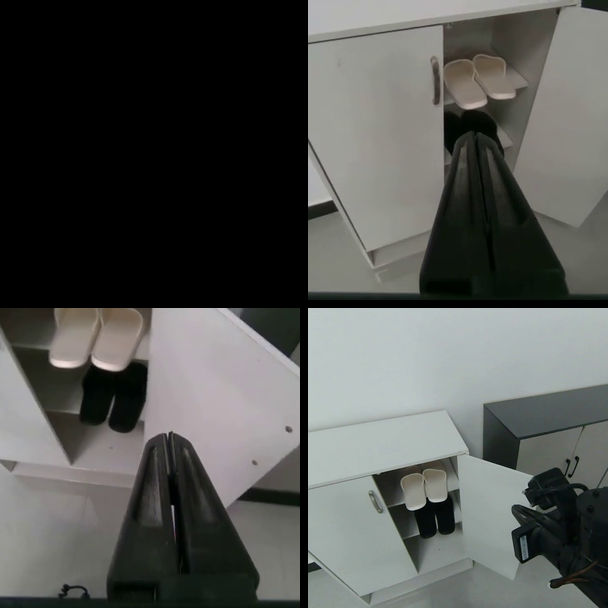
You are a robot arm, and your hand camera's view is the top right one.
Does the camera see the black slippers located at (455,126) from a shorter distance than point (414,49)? No
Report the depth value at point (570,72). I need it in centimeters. 53.2 cm.
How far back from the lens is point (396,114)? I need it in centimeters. Estimated at 46.5 cm.
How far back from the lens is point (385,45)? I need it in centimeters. Around 37.7 cm.
